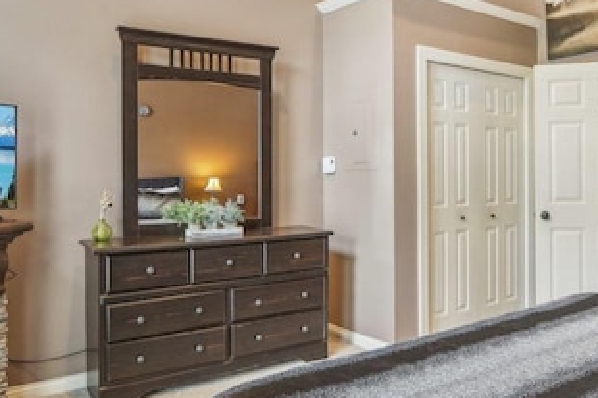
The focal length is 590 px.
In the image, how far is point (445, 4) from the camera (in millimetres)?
4014

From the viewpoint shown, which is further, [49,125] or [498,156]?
[498,156]

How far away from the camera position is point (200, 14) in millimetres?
3887

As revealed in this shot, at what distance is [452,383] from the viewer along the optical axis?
135cm

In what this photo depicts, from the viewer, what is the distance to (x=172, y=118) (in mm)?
3748

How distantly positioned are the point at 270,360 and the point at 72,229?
4.46ft

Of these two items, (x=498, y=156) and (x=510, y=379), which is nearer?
(x=510, y=379)

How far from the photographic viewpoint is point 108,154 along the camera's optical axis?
361 centimetres

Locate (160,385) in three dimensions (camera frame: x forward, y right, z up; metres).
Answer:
(3.29, -0.71, -0.98)

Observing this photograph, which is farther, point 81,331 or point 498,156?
point 498,156

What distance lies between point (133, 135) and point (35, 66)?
0.61m

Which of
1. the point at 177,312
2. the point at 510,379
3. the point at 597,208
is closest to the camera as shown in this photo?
the point at 510,379

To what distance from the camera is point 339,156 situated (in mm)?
4256

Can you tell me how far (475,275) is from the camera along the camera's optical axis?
4240 mm

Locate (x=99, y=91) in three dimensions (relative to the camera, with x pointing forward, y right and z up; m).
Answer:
(3.57, -1.12, 0.63)

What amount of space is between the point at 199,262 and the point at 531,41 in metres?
3.11

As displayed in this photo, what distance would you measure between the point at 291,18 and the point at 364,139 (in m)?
1.04

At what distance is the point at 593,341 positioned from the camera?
1627 mm

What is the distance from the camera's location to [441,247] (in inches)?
160

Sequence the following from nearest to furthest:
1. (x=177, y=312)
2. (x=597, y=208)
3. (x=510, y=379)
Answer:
(x=510, y=379), (x=177, y=312), (x=597, y=208)

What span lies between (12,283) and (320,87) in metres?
2.32

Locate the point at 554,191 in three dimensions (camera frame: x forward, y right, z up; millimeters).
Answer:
(4197, 1917, 58)

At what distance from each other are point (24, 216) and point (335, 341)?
2.16m
